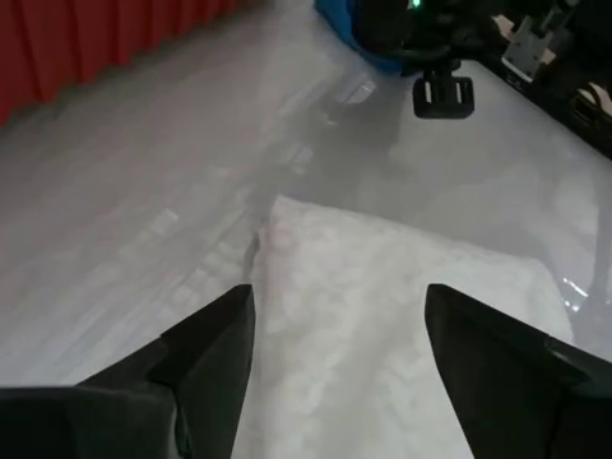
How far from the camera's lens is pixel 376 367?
277mm

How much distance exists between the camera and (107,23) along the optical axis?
26.2 centimetres

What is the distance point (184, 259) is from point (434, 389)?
7.58 inches

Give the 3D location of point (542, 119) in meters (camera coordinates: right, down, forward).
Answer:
(0.315, -0.147, 0.550)

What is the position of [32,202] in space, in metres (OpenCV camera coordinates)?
(-0.172, -0.017, 0.256)

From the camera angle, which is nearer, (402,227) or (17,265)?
(17,265)

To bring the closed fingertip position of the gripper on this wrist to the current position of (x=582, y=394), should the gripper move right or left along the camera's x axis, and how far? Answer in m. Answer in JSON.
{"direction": "right", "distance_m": 0.028}

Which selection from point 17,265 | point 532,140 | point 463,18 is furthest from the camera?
point 532,140

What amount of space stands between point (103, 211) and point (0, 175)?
0.065 metres

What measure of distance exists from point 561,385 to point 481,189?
0.400 metres

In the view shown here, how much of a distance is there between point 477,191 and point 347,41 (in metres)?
0.222

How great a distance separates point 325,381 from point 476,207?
24.6cm

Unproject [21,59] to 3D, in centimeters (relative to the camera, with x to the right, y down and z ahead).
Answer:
(-15.8, -9.4, 22.6)

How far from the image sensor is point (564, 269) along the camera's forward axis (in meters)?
0.410

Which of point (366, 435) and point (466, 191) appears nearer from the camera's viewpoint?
point (366, 435)

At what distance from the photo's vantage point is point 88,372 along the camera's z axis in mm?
221

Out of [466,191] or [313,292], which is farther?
[466,191]

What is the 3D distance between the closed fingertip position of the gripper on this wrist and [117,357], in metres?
0.174

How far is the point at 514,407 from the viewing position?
0.070 metres

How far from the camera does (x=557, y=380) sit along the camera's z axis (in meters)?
0.060

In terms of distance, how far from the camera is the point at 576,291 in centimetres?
40.0

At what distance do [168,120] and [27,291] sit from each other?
0.163m

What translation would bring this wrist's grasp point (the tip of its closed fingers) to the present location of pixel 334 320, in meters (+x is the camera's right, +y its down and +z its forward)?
(0.011, 0.043, 0.175)

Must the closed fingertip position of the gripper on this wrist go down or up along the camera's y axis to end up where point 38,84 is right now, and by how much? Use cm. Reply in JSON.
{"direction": "up", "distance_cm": 10.9}

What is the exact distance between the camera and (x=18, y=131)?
277 millimetres

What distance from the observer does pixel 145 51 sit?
1.170ft

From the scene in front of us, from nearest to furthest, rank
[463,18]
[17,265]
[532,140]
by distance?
[17,265]
[463,18]
[532,140]
